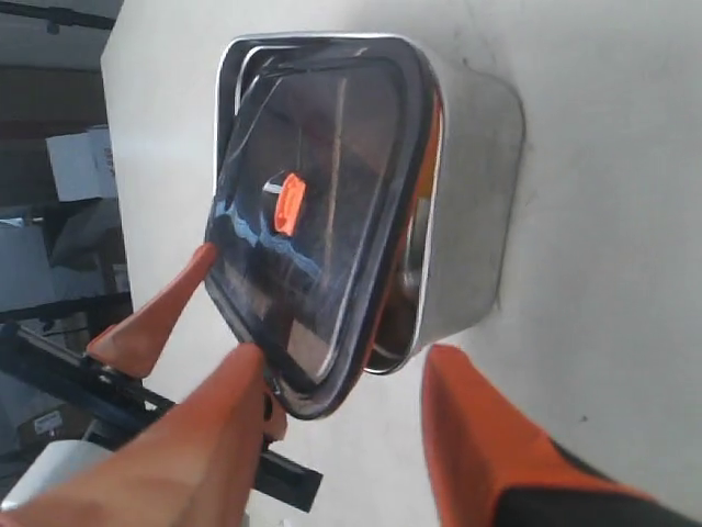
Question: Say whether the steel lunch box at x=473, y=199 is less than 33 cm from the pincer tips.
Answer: yes

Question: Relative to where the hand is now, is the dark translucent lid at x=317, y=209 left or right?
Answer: left

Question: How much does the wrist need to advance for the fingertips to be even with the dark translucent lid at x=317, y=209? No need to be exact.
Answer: 12 cm

